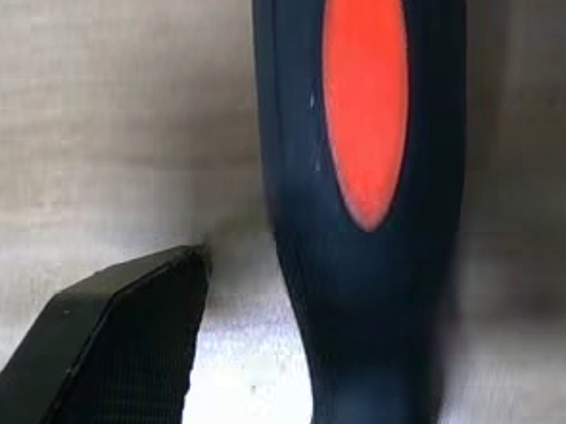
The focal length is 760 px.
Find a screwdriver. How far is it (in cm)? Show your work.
Position in the image: (355, 183)
Edge pixels: (271, 223), (457, 215)
Size in pixels = sqrt((457 - 271)^2 + (223 - 215)^2) = 186 px
Real size: about 2.3 cm
Depth = focal length * real size / size in pixels = 760 * 2.3 / 186 = 9.4 cm
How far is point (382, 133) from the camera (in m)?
0.09
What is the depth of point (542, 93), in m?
0.10
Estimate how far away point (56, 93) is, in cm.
10.4
